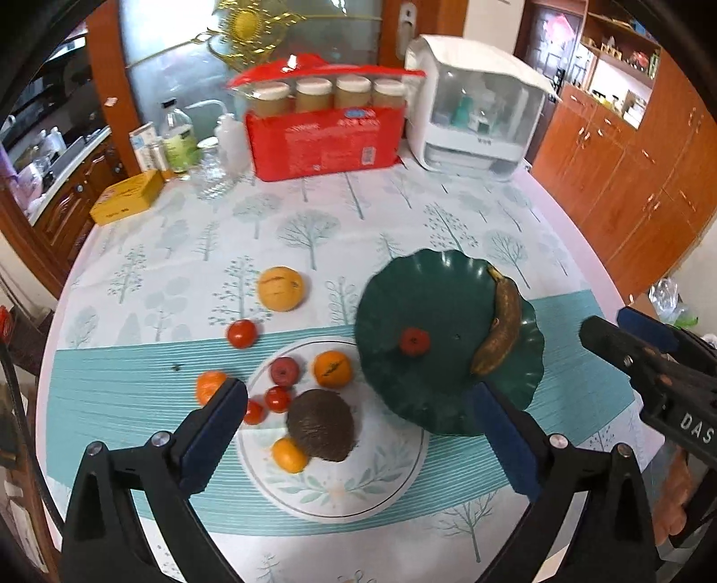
Can you estimate how far the brown avocado @ column 321, row 424 is from the spot at column 321, row 102?
Answer: 0.452m
Depth estimate for the small red fruit @ column 415, row 341, please.
Answer: 0.283m
What is the true 3D distance from the dark green scalloped plate @ column 448, row 314 to the browned banana @ column 502, row 323?
Answer: 0.069m
How far is it from the white plate @ column 359, row 493 over to the yellow fruit @ column 281, row 288?
Answer: 0.230m
Which is closer to where the photo was taken from, the yellow fruit @ column 281, row 288 or the brown avocado @ column 321, row 424?
Answer: the brown avocado
The dark green scalloped plate @ column 448, row 314 and the white plate @ column 359, row 493: which one is nearer to the camera?
Answer: the white plate
From the camera, how far is the browned banana @ column 502, row 323?
Answer: 0.294m
